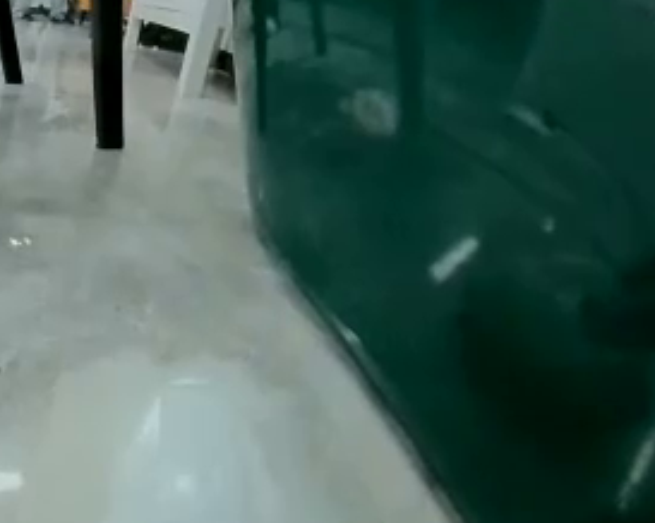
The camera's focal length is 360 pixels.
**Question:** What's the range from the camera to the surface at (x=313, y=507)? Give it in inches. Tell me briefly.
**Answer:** About 6.5 in from the camera.

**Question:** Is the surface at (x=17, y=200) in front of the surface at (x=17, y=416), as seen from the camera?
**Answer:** no

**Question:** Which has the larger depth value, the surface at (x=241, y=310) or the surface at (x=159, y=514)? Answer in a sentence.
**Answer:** The surface at (x=241, y=310) is more distant.

